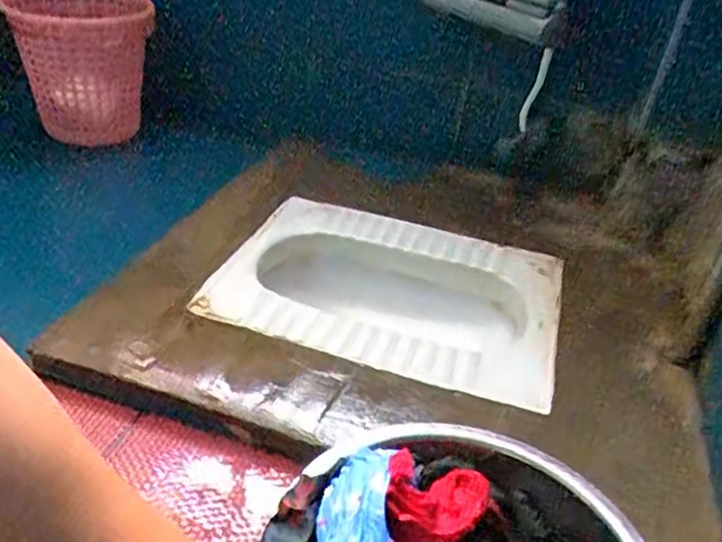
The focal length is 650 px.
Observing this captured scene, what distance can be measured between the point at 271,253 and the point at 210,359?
33.4 centimetres

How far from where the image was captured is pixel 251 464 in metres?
0.732

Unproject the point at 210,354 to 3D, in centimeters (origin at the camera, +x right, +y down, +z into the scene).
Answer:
(-19.2, 10.6, 82.3)

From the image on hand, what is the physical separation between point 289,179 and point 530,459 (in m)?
0.596

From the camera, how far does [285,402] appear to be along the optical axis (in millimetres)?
777

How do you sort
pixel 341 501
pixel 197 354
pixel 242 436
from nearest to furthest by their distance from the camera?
pixel 341 501 < pixel 242 436 < pixel 197 354

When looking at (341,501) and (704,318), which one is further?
(704,318)

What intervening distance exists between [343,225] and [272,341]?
32.5 centimetres

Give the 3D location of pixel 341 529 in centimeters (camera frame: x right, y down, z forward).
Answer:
(-1.4, 19.6, 48.9)

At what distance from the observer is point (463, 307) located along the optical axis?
0.999 metres

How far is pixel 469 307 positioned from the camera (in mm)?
994

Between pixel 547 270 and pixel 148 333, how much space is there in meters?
0.626

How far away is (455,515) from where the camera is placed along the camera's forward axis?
55.7 cm

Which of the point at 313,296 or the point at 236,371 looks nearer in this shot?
the point at 236,371

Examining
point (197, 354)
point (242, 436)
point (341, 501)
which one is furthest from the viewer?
point (197, 354)

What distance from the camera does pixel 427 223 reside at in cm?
112.1

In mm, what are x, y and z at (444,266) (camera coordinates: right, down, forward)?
(129, -7, 1000)

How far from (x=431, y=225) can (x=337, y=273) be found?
0.181 meters

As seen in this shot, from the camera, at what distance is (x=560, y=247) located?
100.4 centimetres

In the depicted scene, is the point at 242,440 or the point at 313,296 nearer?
the point at 242,440

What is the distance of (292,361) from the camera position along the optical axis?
0.804 metres

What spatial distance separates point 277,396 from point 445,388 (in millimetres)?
205

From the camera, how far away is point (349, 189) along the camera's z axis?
1.142 metres
